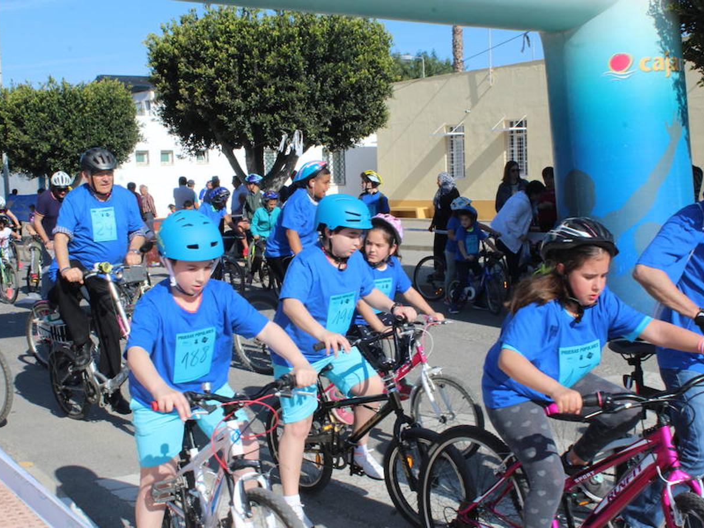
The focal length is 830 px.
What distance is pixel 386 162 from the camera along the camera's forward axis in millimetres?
29650

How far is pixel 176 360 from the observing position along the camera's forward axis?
3659 mm

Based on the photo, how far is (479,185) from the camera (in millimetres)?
26310

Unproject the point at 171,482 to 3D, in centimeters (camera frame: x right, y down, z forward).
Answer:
(-78, 94, 356)

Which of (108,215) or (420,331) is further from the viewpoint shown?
(108,215)

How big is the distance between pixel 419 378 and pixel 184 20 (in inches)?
823

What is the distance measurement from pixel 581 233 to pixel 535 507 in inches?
45.9

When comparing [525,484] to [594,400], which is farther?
[525,484]

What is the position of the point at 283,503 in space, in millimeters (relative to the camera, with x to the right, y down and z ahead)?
(-256, 890, 3084)

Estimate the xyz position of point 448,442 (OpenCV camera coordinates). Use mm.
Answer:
(445, 821, 3833)

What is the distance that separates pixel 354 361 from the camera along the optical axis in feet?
15.5

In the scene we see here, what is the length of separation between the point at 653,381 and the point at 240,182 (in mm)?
13423

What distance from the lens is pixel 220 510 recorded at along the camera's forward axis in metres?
3.27

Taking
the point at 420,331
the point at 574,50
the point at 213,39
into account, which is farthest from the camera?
the point at 213,39

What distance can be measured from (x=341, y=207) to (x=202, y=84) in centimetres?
2013

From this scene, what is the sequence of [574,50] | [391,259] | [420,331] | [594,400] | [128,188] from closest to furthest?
1. [594,400]
2. [420,331]
3. [391,259]
4. [574,50]
5. [128,188]

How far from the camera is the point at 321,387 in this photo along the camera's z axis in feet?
16.0

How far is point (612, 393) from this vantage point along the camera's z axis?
3.05 meters

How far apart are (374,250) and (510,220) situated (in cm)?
513

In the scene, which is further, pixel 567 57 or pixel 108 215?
pixel 567 57

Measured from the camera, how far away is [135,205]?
7100 mm

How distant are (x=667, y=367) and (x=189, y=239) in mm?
2371

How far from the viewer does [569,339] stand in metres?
3.56
